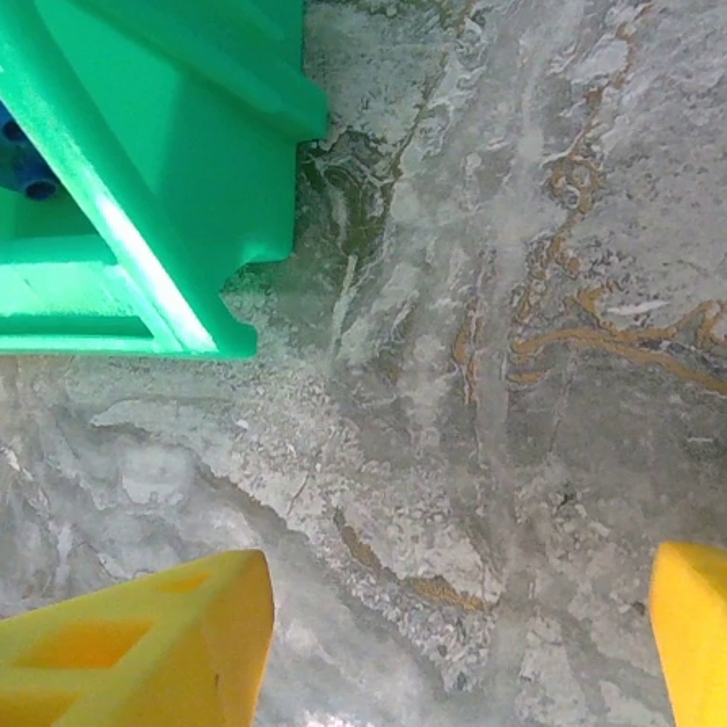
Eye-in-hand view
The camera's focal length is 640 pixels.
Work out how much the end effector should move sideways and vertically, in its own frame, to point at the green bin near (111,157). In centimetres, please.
Left 5.1 cm / up 5.6 cm.
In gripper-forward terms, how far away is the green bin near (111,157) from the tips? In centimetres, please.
Approximately 2.5 cm.
